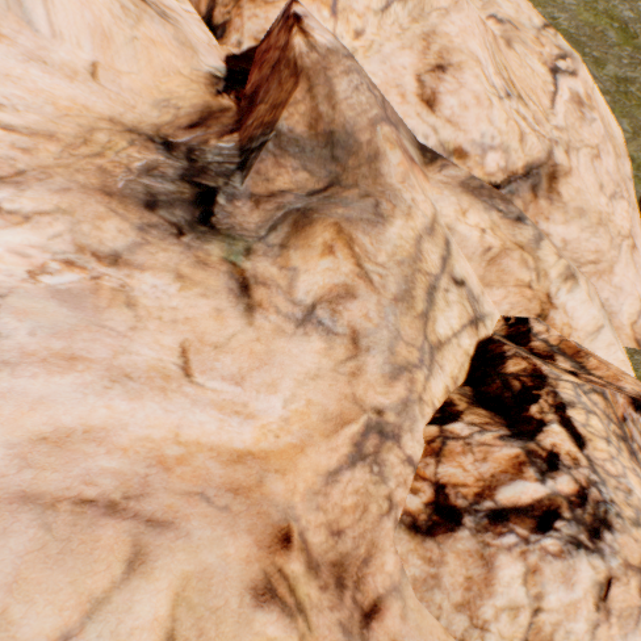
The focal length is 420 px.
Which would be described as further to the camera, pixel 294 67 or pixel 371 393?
pixel 294 67

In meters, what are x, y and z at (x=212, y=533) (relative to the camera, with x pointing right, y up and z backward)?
(-0.81, -1.61, -3.08)

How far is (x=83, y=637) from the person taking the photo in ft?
7.30

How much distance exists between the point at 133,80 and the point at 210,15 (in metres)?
3.08

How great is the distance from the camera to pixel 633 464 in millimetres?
4763

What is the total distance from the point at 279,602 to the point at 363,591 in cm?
79

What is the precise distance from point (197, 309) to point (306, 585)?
3.03m

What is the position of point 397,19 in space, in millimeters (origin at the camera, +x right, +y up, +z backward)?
(1667, 6344, -9453)

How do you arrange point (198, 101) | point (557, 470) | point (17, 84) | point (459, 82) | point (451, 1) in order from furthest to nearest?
point (451, 1) > point (459, 82) > point (198, 101) > point (17, 84) > point (557, 470)

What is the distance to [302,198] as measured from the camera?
618cm

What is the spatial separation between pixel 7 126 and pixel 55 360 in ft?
12.8

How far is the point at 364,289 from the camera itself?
5.22 m

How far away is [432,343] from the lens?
552 centimetres

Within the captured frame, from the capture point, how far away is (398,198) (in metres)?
6.50

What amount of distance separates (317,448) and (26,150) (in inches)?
200

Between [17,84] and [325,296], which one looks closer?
[325,296]

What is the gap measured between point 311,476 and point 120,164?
15.9ft

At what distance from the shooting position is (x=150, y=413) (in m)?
3.63

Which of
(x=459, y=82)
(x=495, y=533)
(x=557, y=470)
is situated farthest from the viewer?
(x=459, y=82)

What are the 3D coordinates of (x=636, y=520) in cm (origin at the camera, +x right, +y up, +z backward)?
(294, -186, -361)

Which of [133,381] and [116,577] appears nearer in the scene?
[116,577]

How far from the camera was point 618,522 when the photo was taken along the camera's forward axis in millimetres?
3574

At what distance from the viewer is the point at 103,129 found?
21.7 ft
